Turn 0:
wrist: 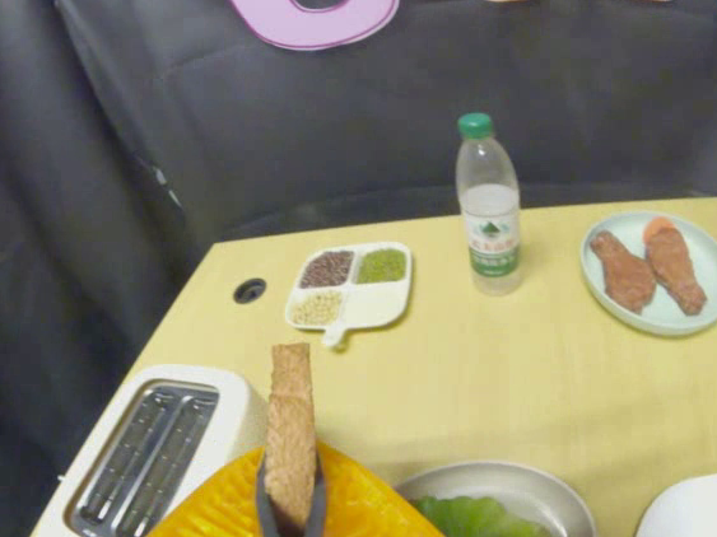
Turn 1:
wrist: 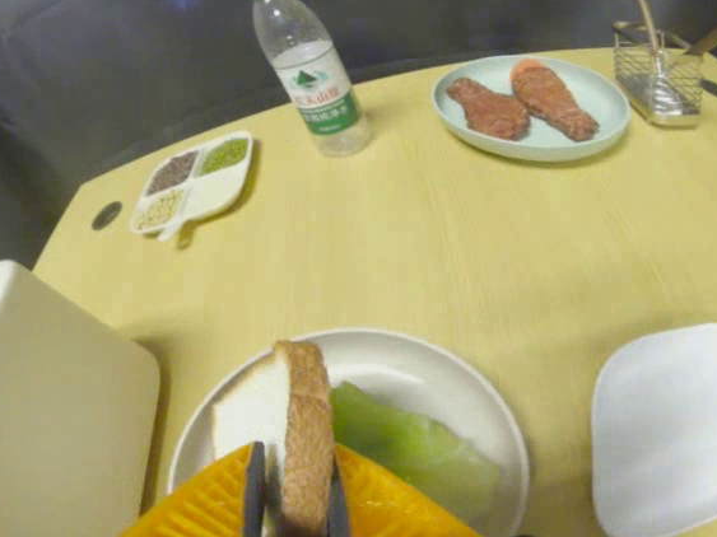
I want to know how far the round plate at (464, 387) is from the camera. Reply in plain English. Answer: The camera's distance to the round plate at (464, 387) comes out to 21.2 centimeters.
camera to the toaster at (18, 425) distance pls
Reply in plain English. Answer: From where the picture was taken, the toaster at (18, 425) is about 14.3 centimeters away.
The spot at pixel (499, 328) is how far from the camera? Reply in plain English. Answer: The camera's distance to the spot at pixel (499, 328) comes out to 24.9 centimeters.
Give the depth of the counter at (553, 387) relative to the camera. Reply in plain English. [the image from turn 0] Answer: Relative to the camera, the counter at (553, 387) sits at a depth of 35.0 centimeters.
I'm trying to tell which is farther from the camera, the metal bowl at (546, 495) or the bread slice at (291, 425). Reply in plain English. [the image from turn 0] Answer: Seen from the camera, of the metal bowl at (546, 495) and the bread slice at (291, 425) the further one is the metal bowl.
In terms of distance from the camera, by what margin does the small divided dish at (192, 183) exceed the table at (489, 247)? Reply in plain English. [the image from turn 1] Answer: The extra depth of the small divided dish at (192, 183) over the table at (489, 247) is 15.1 centimeters.
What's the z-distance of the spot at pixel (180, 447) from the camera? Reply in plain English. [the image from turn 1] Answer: From the lens, the spot at pixel (180, 447) is about 20.7 centimeters away.
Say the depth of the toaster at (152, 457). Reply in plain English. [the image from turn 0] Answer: The camera is separated from the toaster at (152, 457) by 21.0 centimeters.
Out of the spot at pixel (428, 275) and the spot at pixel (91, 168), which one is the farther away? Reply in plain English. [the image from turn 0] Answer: Of the spot at pixel (428, 275) and the spot at pixel (91, 168), the more distant from the viewpoint is the spot at pixel (91, 168).
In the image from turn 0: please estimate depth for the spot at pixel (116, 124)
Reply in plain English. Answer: The depth of the spot at pixel (116, 124) is 63.7 centimeters.
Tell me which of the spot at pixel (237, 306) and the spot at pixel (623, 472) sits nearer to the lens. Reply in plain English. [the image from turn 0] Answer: Looking at the spot at pixel (237, 306) and the spot at pixel (623, 472), the camera sits closer to the spot at pixel (623, 472).
